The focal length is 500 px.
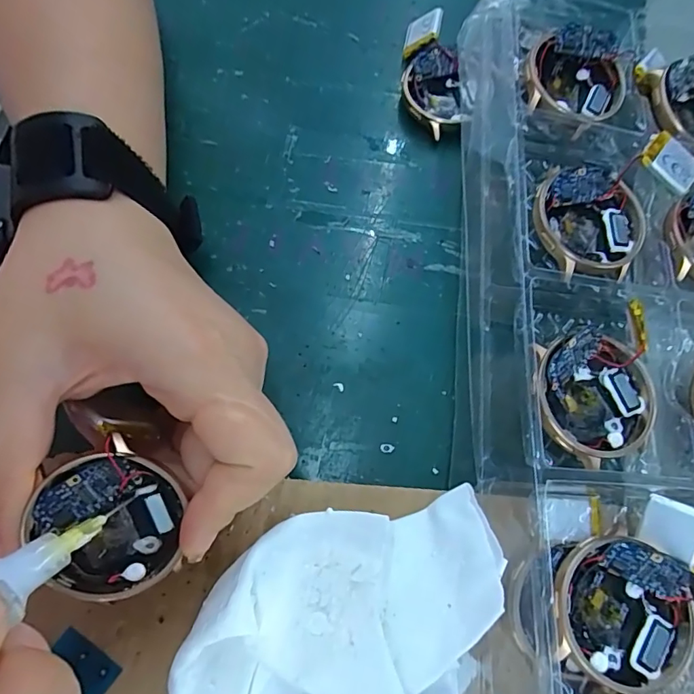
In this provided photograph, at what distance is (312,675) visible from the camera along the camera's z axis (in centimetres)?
14.8

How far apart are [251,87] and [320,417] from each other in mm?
173

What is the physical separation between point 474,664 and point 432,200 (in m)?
0.195

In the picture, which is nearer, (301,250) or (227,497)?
(227,497)

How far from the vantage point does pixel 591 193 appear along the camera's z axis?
20.2 centimetres

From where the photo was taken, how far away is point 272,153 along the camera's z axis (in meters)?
0.252

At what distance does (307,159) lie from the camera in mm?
249

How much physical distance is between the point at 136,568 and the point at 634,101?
0.264 meters

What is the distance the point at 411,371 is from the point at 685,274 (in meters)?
0.116

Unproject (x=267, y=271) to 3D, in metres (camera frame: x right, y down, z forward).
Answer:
(-0.035, -0.032, 0.227)

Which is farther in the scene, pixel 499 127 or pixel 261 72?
pixel 261 72

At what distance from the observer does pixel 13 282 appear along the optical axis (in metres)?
0.149

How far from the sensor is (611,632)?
145 millimetres

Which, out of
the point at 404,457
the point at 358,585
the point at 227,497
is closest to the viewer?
the point at 227,497

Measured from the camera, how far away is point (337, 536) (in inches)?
6.49

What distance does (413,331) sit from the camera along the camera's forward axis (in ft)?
0.721

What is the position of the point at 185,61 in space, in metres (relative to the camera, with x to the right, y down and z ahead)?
(-0.081, -0.142, 0.270)

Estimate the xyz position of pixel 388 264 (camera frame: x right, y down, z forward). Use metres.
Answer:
(0.019, -0.036, 0.230)

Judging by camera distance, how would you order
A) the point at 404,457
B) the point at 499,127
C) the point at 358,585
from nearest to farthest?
the point at 358,585 → the point at 404,457 → the point at 499,127

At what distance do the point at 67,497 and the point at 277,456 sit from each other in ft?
0.200

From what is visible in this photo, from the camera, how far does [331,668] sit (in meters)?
0.148

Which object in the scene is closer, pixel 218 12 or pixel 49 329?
pixel 49 329

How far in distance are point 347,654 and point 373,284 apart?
147 millimetres
